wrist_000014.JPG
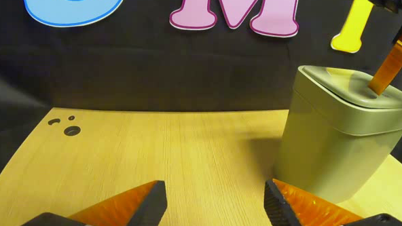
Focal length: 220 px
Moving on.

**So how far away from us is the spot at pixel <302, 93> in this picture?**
37.0 centimetres or so.

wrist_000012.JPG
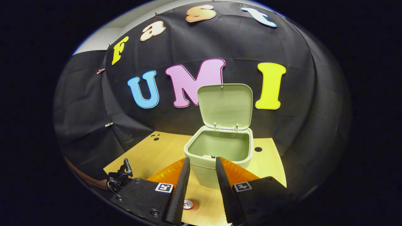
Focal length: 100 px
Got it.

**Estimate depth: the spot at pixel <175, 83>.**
56.3 centimetres.

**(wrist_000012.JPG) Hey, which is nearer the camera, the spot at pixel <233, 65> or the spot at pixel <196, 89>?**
The spot at pixel <233, 65> is nearer.

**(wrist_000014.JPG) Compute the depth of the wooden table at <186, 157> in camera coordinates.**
That's 53.3 centimetres.

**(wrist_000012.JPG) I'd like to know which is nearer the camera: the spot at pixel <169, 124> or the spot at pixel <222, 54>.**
It looks like the spot at pixel <222, 54> is nearer.

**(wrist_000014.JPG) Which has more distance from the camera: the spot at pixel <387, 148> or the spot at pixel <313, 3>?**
It's the spot at pixel <313, 3>.

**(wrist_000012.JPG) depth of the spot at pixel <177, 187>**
6.8 centimetres, roughly.

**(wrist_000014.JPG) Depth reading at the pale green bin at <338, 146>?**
Approximately 28.0 centimetres.

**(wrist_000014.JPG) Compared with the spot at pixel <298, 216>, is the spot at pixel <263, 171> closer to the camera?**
no

